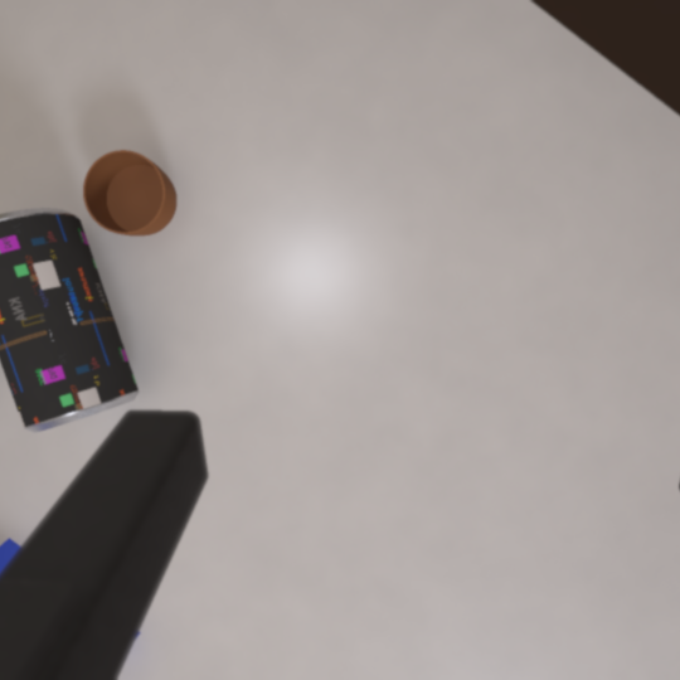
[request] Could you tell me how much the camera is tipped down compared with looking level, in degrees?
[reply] 84°.
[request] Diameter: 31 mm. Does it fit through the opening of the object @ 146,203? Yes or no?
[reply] Yes.
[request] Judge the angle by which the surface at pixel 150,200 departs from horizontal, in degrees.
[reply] 0°.
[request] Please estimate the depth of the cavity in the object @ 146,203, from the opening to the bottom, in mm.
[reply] 24 mm.
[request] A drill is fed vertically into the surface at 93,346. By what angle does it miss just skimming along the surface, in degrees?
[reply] 32°.
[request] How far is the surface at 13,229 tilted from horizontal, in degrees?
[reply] 23°.
